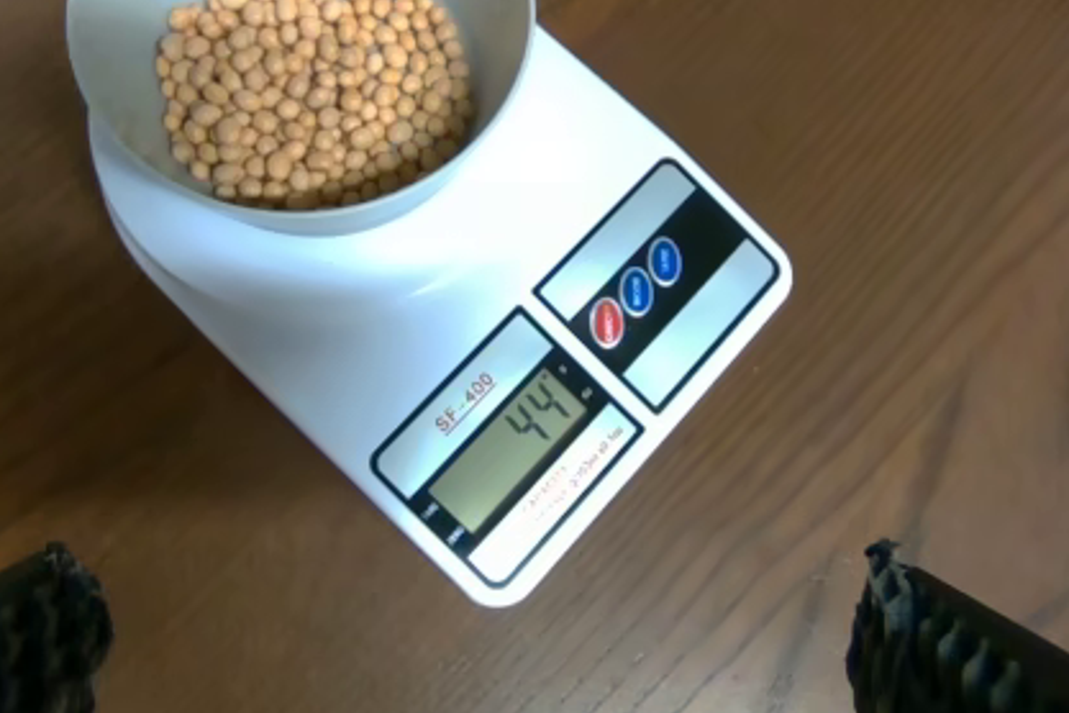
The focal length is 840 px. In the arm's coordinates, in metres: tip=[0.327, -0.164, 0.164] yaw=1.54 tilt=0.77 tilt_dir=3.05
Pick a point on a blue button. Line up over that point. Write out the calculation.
Blue button: pixel (665, 250)
Where the gripper would land: (449, 591)
Gap right in the image ≈ 0.068 m
Gap up in the image ≈ 0.107 m
Image right, in the arm's axes = (cos(yaw), sin(yaw)) = (cos(1.54), sin(1.54)) = (0.031, 1.000)
Image up, in the arm's axes = (-sin(yaw), cos(yaw)) = (-1.000, 0.031)
Move = gap right × image right + gap up × image up = 0.068 × (0.031, 1.000) + 0.107 × (-1.000, 0.031) = (-0.105, 0.071) m
New position = tip + move = (0.327, -0.164) + (-0.105, 0.071) = (0.222, -0.093) m
Distance to move = √((-0.105)² + 0.071²) = 0.127 m
Lined up already (within 0.02 m)? 0.127 ≥ 0.02, so no
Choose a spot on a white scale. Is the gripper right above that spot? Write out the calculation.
White scale: pixel (488, 342)
Where the gripper would land: (449, 591)
Gap right in the image ≈ 0.010 m
Gap up in the image ≈ 0.073 m
Image right, in the arm's axes = (cos(yaw), sin(yaw)) = (cos(1.54), sin(1.54)) = (0.031, 1.000)
Image up, in the arm's axes = (-sin(yaw), cos(yaw)) = (-1.000, 0.031)
Move = gap right × image right + gap up × image up = 0.010 × (0.031, 1.000) + 0.073 × (-1.000, 0.031) = (-0.073, 0.012) m
New position = tip + move = (0.327, -0.164) + (-0.073, 0.012) = (0.254, -0.152) m
Distance to move = √((-0.073)² + 0.012²) = 0.074 m
Lined up (within 0.02 m)? 0.074 ≥ 0.02, so no
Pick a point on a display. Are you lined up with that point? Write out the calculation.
Display: pixel (539, 416)
Where the gripper would land: (449, 591)
Gap right in the image ≈ 0.026 m
Gap up in the image ≈ 0.052 m
Image right, in the arm's axes = (cos(yaw), sin(yaw)) = (cos(1.54), sin(1.54)) = (0.031, 1.000)
Image up, in the arm's axes = (-sin(yaw), cos(yaw)) = (-1.000, 0.031)
Move = gap right × image right + gap up × image up = 0.026 × (0.031, 1.000) + 0.052 × (-1.000, 0.031) = (-0.051, 0.028) m
New position = tip + move = (0.327, -0.164) + (-0.051, 0.028) = (0.276, -0.136) m
Distance to move = √((-0.051)² + 0.028²) = 0.058 m
Lined up (within 0.02 m)? 0.058 ≥ 0.02, so no
